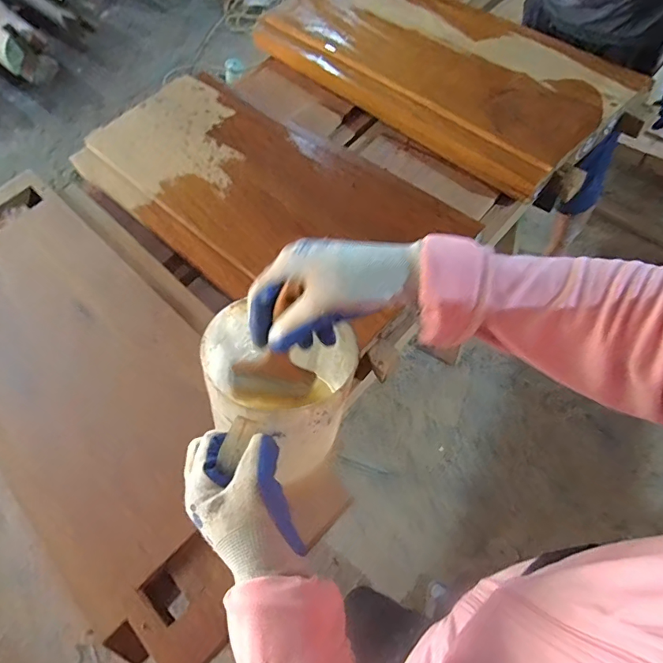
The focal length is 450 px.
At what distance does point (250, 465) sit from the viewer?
33.1 centimetres

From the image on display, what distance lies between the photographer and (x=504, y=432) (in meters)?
1.37

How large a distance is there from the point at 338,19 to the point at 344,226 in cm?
65.9

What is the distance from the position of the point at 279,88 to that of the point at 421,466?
1092mm

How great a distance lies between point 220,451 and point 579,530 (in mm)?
1271

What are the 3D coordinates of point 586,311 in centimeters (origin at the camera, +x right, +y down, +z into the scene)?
(17.8, -1.4, 31.6)

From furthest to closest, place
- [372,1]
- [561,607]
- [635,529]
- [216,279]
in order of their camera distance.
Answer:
[635,529], [372,1], [216,279], [561,607]

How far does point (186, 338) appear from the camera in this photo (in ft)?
2.41

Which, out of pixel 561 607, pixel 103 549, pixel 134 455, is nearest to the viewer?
pixel 561 607

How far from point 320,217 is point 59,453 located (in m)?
0.56

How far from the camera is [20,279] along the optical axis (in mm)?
822

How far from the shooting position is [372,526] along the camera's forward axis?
4.381 feet

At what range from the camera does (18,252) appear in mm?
851

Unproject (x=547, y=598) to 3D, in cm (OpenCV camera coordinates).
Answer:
(14.3, 17.8, 30.1)

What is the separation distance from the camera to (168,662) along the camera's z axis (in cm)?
52.8

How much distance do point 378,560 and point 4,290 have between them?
1.15 meters

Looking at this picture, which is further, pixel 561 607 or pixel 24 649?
pixel 24 649

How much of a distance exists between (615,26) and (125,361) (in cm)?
122.1

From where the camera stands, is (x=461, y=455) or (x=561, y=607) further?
(x=461, y=455)

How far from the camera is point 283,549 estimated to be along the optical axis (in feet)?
1.04

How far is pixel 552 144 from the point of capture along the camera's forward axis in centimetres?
83.3

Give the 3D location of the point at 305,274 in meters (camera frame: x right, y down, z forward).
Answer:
(-0.020, -0.043, 0.344)

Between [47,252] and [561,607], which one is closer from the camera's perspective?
[561,607]
